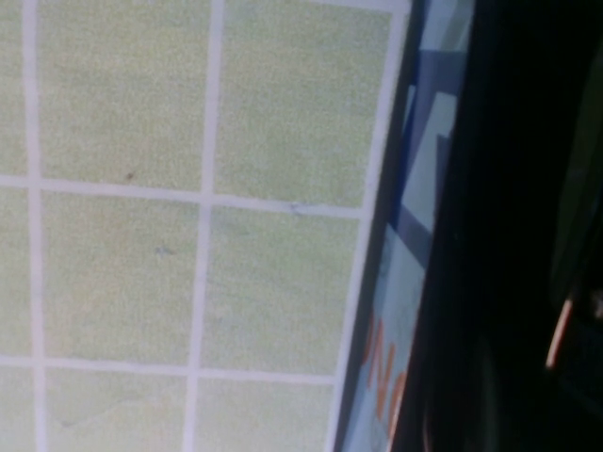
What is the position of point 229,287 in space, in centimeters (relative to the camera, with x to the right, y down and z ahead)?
(-1.8, 1.3, 14.4)

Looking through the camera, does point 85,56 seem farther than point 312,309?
No

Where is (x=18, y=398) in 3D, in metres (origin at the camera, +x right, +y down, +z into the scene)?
(-0.074, 0.042, 0.151)

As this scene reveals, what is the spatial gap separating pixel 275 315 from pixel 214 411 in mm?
33

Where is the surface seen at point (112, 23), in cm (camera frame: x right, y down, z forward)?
(-4.0, -4.6, 12.4)

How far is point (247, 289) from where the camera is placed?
0.475 ft

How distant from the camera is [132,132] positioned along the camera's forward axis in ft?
0.430

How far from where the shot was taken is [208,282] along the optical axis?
0.143 m

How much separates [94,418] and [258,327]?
0.167 ft

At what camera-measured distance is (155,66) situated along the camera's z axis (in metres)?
0.127

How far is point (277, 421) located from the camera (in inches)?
6.21

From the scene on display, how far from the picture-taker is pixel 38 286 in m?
0.141

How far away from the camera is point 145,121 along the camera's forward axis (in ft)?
0.428

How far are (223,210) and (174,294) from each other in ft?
0.083

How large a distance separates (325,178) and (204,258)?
3.6 centimetres

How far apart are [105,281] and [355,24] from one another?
0.278ft

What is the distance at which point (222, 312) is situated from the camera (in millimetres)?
146

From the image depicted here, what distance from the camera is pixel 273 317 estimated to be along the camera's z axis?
0.485 feet

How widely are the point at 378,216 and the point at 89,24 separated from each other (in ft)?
0.256
